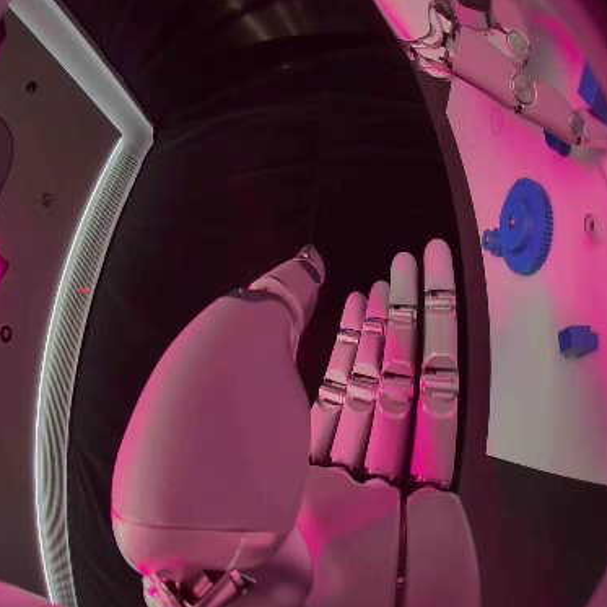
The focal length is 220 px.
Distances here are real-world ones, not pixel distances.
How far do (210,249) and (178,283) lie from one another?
0.17 metres

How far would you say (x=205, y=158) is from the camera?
101.6cm

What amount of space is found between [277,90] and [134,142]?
1030 millimetres

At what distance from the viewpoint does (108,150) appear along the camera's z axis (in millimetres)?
976

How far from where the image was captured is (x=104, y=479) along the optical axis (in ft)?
1.91

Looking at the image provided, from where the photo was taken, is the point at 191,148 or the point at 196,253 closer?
the point at 196,253

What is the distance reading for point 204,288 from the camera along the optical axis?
752 mm

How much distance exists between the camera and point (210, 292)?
74.1 cm

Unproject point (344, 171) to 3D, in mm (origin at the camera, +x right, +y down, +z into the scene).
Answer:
(147, -375, 736)

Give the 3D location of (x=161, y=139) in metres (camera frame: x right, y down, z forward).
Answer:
(-0.983, -0.990, 1.240)

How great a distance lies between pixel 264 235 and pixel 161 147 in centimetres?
115.1

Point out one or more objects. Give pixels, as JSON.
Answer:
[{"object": "gear", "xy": [521, 227]}]

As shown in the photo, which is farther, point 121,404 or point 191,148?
point 191,148

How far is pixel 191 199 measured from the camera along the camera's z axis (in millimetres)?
929

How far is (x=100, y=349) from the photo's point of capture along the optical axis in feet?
2.56

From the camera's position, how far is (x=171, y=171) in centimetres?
105.5

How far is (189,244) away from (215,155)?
0.46 metres
